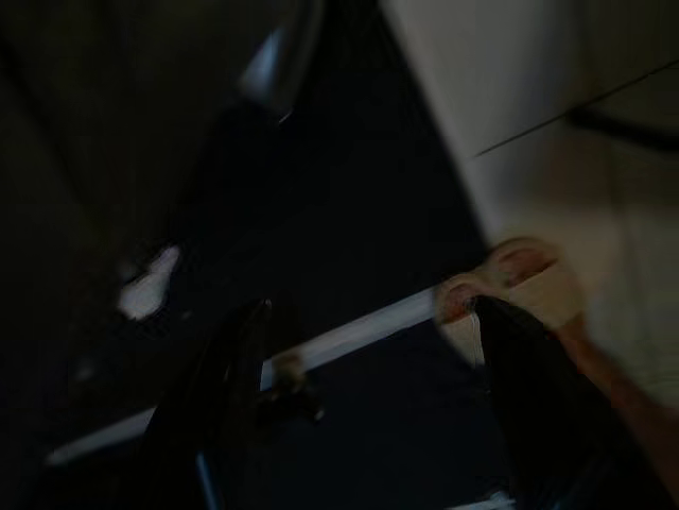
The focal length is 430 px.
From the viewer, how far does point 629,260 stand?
1.944 feet

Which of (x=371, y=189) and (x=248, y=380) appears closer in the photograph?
(x=248, y=380)

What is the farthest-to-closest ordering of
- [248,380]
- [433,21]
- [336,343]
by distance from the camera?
1. [336,343]
2. [433,21]
3. [248,380]

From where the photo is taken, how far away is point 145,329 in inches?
26.42

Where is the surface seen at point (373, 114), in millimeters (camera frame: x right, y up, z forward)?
(40, 156, 495)

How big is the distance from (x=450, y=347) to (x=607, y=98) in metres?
0.382

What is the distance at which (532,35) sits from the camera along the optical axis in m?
0.465

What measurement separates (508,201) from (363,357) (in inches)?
12.17

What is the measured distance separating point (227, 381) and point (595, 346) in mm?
613

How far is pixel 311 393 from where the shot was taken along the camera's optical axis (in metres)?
0.633

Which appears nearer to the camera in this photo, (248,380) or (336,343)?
(248,380)

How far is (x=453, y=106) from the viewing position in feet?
1.625

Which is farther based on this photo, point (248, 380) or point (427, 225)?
point (427, 225)

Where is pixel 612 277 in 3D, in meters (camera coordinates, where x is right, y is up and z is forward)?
(0.386, -0.039, 0.604)

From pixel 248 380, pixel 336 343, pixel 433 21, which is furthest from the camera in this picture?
pixel 336 343

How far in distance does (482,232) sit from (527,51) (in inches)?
8.55

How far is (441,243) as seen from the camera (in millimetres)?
572

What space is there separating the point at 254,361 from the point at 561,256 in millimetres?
561

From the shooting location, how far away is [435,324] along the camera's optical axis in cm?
62.5

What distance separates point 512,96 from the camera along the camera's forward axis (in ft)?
1.616

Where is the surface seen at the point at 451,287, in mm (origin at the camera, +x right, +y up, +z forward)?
(151, -51, 580)

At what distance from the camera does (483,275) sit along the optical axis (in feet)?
1.890

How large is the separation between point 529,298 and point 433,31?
1.131 ft
